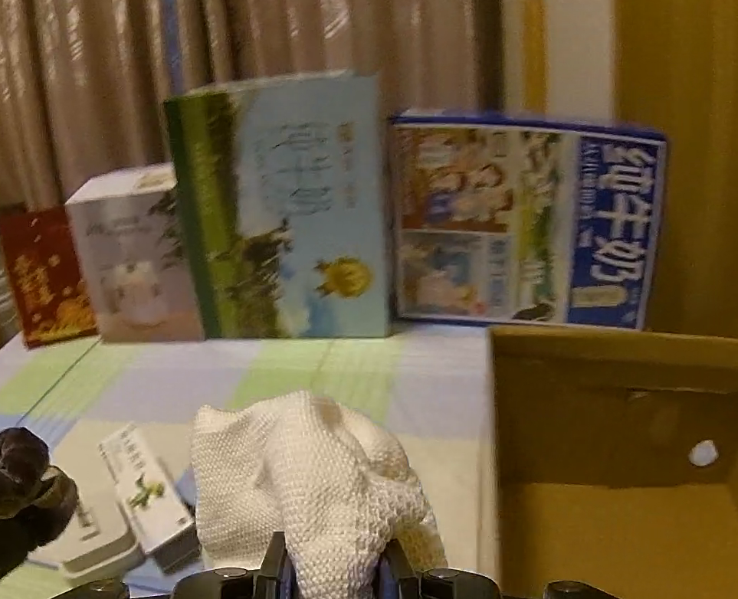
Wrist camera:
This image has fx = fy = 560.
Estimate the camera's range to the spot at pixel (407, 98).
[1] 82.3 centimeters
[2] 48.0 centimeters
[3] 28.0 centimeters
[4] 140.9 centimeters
[4] 140.9 centimeters
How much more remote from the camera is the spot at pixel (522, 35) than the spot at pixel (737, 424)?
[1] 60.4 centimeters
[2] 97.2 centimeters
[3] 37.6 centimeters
[1] 60.4 centimeters
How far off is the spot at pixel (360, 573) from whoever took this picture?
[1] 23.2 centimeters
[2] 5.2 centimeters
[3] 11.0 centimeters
[3] 11.0 centimeters
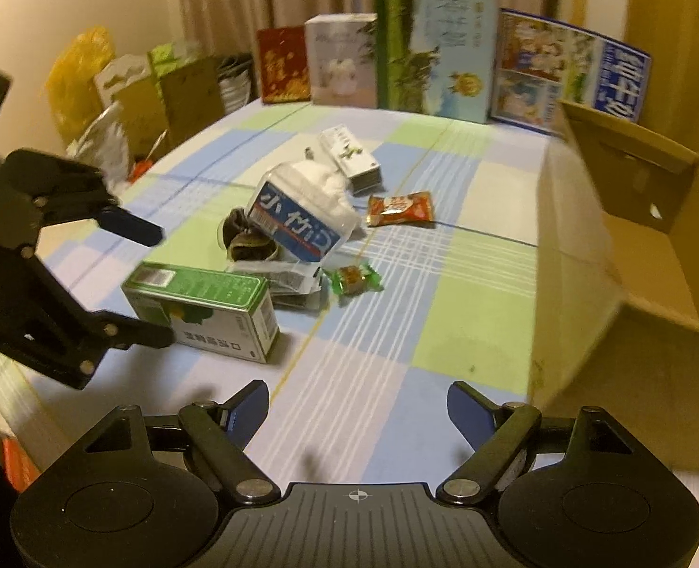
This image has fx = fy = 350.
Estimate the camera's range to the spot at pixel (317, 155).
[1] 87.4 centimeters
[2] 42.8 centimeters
[2] 42.8 centimeters
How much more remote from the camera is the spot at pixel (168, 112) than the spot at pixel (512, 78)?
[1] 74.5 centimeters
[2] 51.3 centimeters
[2] 51.3 centimeters
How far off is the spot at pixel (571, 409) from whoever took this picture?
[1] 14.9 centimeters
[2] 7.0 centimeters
[1] 14.9 centimeters
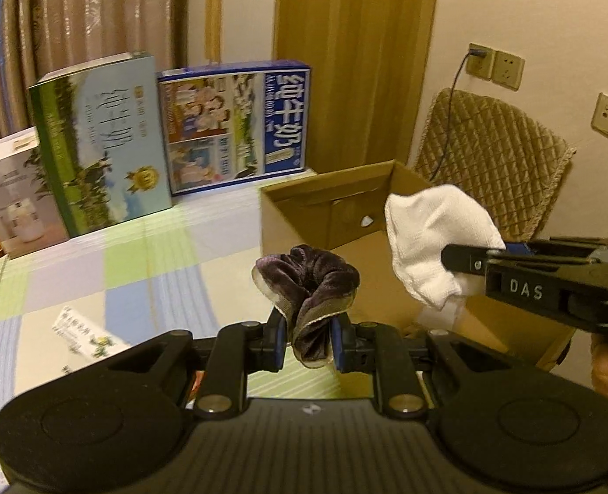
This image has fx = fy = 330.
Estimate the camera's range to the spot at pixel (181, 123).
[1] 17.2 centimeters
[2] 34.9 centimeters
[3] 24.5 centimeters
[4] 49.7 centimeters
[4] 49.7 centimeters
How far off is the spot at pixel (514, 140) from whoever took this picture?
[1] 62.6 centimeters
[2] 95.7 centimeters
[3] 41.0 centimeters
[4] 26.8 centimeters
[1] 62.6 centimeters
